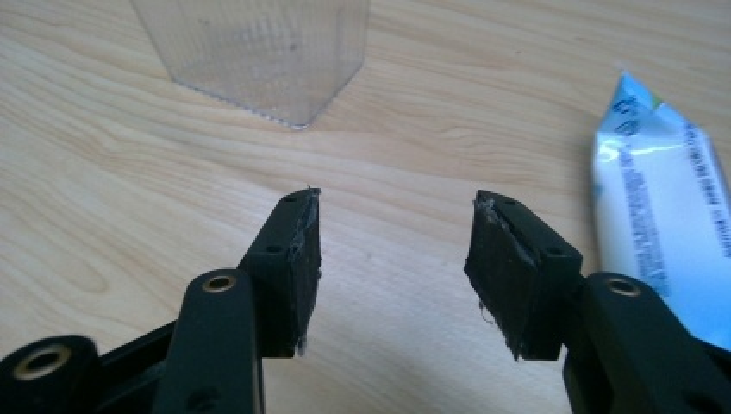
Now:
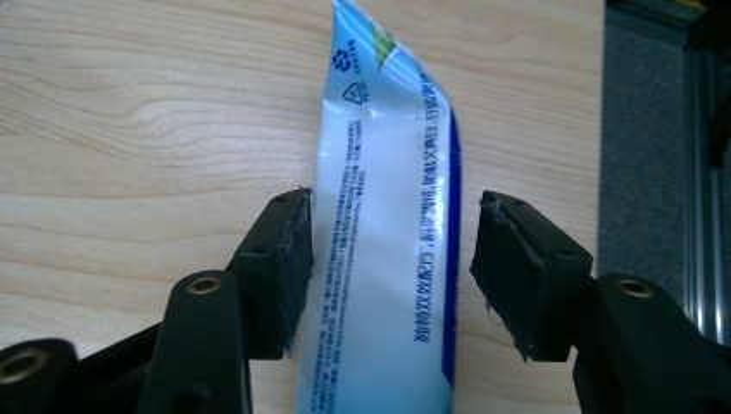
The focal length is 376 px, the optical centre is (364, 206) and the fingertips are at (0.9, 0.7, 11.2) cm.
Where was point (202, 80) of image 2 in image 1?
[488, 120]
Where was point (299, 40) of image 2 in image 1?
[550, 109]
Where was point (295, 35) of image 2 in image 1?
[547, 106]
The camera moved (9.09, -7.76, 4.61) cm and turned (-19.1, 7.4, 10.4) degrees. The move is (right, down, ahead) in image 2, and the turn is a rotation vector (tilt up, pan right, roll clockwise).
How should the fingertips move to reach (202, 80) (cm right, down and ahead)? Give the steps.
In image 1: (488, 120)
Lens distortion: small
Corrected for the turn = (488, 120) rotated by (19.1, -7.4, -10.4) degrees = (419, -43)
Disparity in x = 419 - 202 = 217 px
Pixels from centre = 419 - 364 = 55 px
Depth = (focal length · move right - pixels from centre · move ahead) / disparity = (376 · 9.09 - 55 · 4.61) / 217 = (3417.84 - 253.55) / 217 = 3164.29 / 217 = 14.6 cm
Right of the camera = (x - centre x) · depth / focal length = (202 - 364) · 14.6 / 376 = -6.3 cm
Down from the camera = (y - centre y) · depth / focal length = (80 - 206) · 14.6 / 376 = -4.9 cm
Offset = (right, down, depth) - fingertips = (-6.3, -4.9, 14.6) - (0.9, 0.7, 11.2) = (-7.2, -5.6, 3.4) cm
If I closed now, would that point be between the fingertips? no
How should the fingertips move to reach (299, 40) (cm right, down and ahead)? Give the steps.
In image 1: (550, 109)
Lens distortion: small
Corrected for the turn = (550, 109) rotated by (19.1, -7.4, -10.4) degrees = (484, -66)
Disparity in x = 484 - 299 = 185 px
Pixels from centre = 484 - 364 = 120 px
Depth = (focal length · move right - pixels from centre · move ahead) / disparity = (376 · 9.09 - 120 · 4.61) / 185 = (3417.84 - 553.2) / 185 = 2864.64 / 185 = 15.5 cm
Right of the camera = (x - centre x) · depth / focal length = (299 - 364) · 15.5 / 376 = -2.7 cm
Down from the camera = (y - centre y) · depth / focal length = (40 - 206) · 15.5 / 376 = -6.8 cm
Offset = (right, down, depth) - fingertips = (-2.7, -6.8, 15.5) - (0.9, 0.7, 11.2) = (-3.6, -7.5, 4.3) cm
If I closed now, would that point be between the fingertips? no
